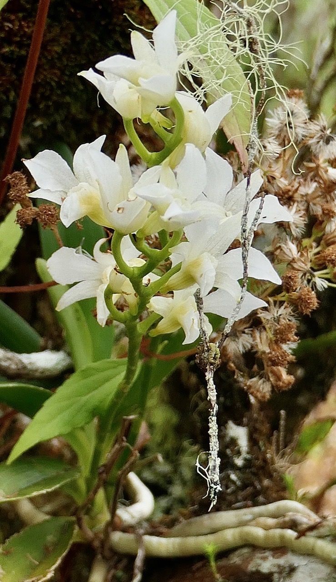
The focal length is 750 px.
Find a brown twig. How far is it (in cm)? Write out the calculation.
Pixel: (107, 465)
Edge pixels: (78, 525), (133, 416)
Apparent size = √((133 - 78)² + (525 - 416)²) = 122 px
True size ≈ 5.6 cm
Distance = focal length · true size / apparent size = 750 · 5.6 / 122 = 34.4 cm
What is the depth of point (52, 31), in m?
0.40
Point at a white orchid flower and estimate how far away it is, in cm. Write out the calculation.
Pixel: (218, 240)
Edge pixels: (213, 312), (228, 164)
Apparent size = √((228 - 213)² + (312 - 164)²) = 149 px
True size ≈ 5.3 cm
Distance = focal length · true size / apparent size = 750 · 5.3 / 149 = 26.7 cm
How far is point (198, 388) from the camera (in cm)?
49.4
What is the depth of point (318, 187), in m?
0.35
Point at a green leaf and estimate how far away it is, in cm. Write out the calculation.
Pixel: (73, 403)
Edge pixels: (8, 459), (124, 362)
Apparent size = √((124 - 8)² + (459 - 362)²) = 151 px
True size ≈ 6.4 cm
Distance = focal length · true size / apparent size = 750 · 6.4 / 151 = 31.8 cm
